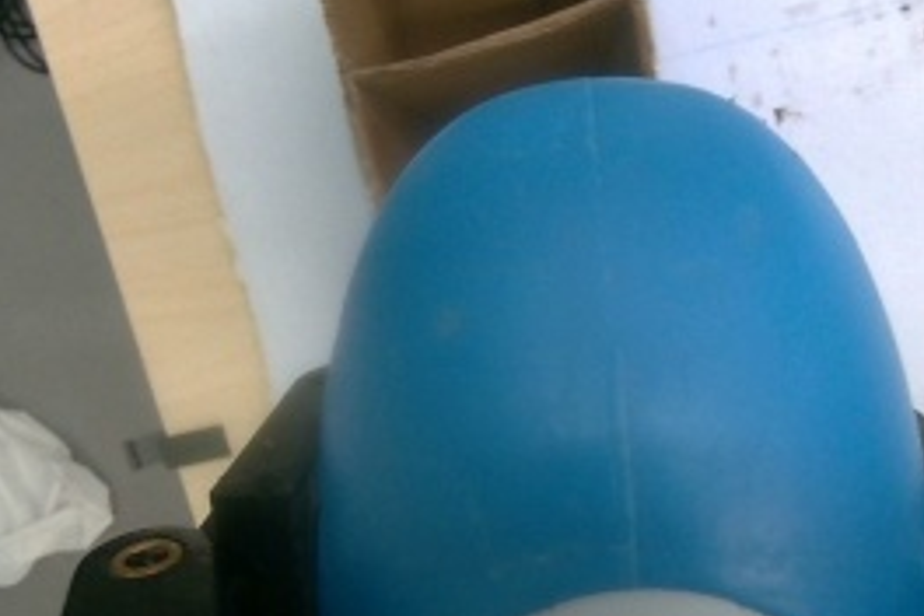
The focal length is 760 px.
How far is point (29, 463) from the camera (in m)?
1.146
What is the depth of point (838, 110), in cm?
38.1
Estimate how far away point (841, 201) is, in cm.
39.1
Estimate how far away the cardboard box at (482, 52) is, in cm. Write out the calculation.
Actual span ≈ 9.5 cm
Edges: (345, 86), (641, 14)
Span in pixels = √((641 − 345)² + (86 − 14)²) = 305 px
Depth = focal length × actual span / span in pixels = 760 × 9.5 / 305 = 23.7 cm
